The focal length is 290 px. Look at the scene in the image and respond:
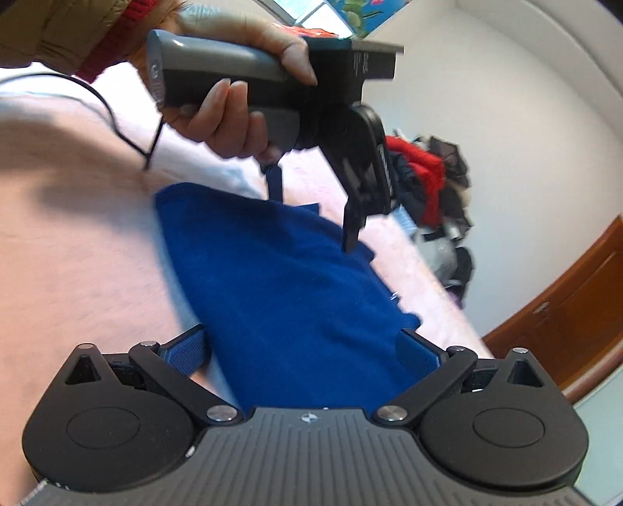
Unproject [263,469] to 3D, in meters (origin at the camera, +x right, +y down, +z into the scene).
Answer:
(-0.008, 0.036, 0.041)

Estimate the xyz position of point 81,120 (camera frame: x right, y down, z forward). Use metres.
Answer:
(-0.194, -0.120, 0.168)

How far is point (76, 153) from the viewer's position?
0.151m

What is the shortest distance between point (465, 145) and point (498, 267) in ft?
3.617

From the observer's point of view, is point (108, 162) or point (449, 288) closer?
point (108, 162)

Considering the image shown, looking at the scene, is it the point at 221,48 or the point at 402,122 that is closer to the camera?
the point at 221,48

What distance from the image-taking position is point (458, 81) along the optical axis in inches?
84.08

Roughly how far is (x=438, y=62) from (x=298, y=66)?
3105mm

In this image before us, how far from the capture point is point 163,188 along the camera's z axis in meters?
0.196

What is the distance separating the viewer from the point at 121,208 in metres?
0.162

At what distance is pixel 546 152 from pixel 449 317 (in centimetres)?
235.9

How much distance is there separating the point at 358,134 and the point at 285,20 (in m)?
2.426

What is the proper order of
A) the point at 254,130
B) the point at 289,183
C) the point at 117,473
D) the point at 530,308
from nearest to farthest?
the point at 117,473 < the point at 254,130 < the point at 289,183 < the point at 530,308

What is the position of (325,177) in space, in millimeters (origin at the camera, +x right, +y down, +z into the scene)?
(33, -164, 551)

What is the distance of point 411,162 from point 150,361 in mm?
1967

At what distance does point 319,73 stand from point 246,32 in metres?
0.058

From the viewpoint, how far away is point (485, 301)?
2.093 meters

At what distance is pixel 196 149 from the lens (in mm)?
277

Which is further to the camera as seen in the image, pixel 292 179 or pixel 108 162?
pixel 292 179

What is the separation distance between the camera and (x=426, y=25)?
7.238 ft

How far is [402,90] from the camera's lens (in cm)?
243.5

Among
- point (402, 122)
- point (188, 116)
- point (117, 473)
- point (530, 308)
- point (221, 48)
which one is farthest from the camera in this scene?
point (402, 122)

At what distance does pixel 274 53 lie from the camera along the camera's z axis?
0.152m
